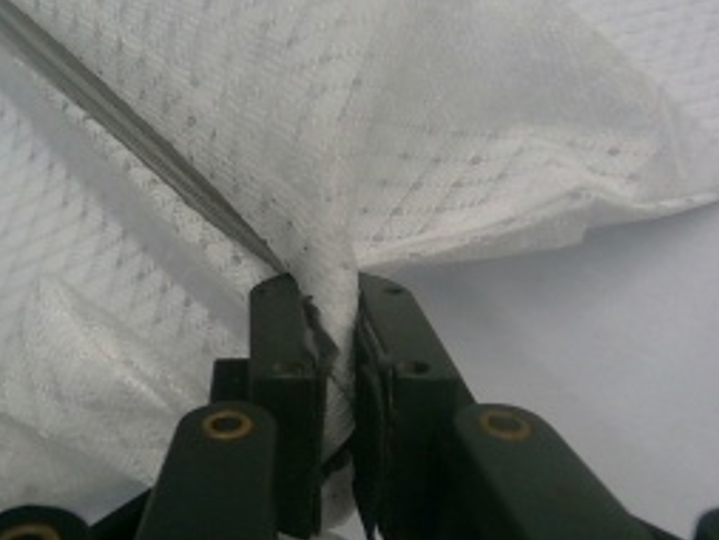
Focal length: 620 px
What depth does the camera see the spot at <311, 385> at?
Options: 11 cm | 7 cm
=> 7 cm
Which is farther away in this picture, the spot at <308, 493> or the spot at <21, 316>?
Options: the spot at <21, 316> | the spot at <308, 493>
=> the spot at <21, 316>
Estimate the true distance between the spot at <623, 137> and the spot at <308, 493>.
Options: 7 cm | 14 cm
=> 14 cm
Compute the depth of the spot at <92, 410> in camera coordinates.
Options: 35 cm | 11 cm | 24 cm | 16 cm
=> 11 cm
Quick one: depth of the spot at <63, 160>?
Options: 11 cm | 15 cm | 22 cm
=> 15 cm
